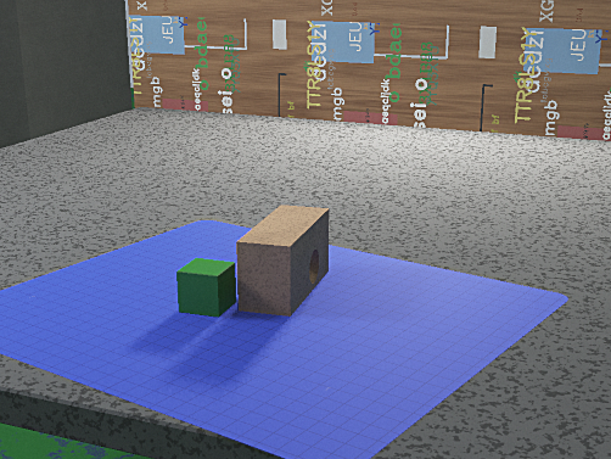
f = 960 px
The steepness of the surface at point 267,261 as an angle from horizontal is 90 degrees.
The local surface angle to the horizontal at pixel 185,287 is 90 degrees.
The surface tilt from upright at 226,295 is 0 degrees.
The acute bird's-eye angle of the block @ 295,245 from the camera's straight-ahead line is 17 degrees.
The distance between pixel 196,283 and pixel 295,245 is 85 millimeters.
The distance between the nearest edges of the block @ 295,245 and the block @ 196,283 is 8 millimeters.
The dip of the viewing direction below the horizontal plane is 17 degrees.
